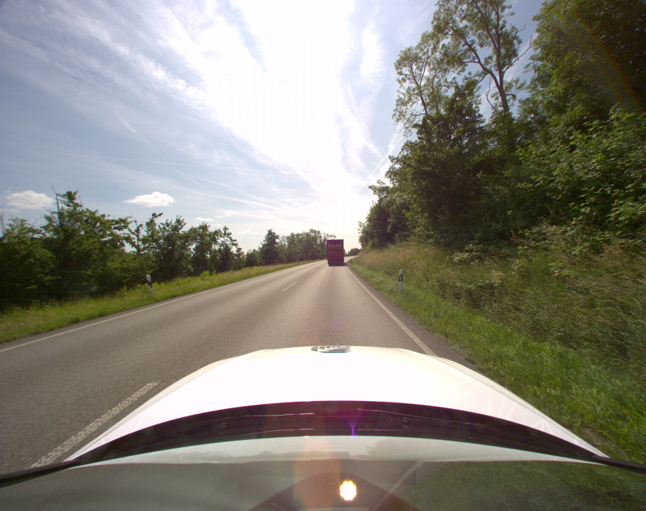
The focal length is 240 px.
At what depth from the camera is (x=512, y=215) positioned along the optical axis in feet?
29.4

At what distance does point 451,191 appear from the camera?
13.2m

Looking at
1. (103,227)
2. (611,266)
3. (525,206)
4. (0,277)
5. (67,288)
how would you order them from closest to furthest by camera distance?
1. (611,266)
2. (525,206)
3. (0,277)
4. (67,288)
5. (103,227)

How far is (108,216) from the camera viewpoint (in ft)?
76.6

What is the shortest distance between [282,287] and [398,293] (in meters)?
5.65

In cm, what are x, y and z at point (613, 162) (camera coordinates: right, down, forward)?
(741, -235, 626)

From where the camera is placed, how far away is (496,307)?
6102 mm

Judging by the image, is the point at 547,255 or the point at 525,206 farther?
the point at 525,206

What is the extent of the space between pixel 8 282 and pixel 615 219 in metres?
26.8

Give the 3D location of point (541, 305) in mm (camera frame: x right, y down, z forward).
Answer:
(4447, 1057, 5021)

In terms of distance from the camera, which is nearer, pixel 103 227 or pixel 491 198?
pixel 491 198

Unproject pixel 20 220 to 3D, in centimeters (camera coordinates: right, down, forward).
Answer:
(-1979, -215, 1559)

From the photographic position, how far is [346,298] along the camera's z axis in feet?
27.8

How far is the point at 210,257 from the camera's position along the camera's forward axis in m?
42.2

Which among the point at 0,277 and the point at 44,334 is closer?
the point at 44,334

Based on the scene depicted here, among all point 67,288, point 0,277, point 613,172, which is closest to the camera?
point 613,172

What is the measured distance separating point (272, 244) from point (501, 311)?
73.4 m

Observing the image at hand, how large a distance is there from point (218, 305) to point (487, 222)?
11.0m

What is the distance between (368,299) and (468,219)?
24.3 ft

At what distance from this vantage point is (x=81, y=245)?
58.1ft

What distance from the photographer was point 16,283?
1432 centimetres

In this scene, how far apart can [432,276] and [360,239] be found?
5119 cm

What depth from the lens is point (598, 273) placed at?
449 cm
